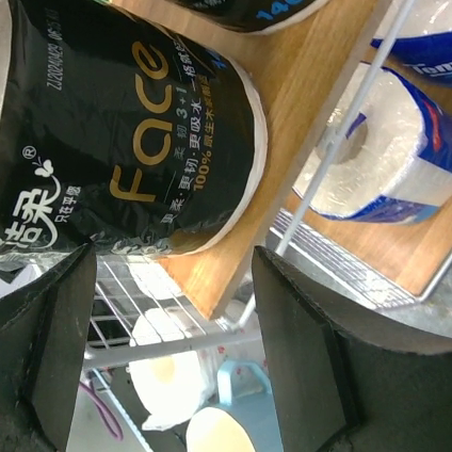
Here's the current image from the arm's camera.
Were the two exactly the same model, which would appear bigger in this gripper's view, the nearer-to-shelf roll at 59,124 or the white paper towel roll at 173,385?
The nearer-to-shelf roll.
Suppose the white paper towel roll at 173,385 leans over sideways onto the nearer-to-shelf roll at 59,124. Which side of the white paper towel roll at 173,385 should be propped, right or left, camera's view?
Left.
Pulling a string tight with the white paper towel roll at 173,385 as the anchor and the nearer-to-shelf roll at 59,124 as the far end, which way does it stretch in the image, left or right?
Left.
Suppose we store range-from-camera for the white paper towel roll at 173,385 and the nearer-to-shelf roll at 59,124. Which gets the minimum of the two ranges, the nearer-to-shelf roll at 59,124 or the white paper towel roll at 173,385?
The nearer-to-shelf roll.
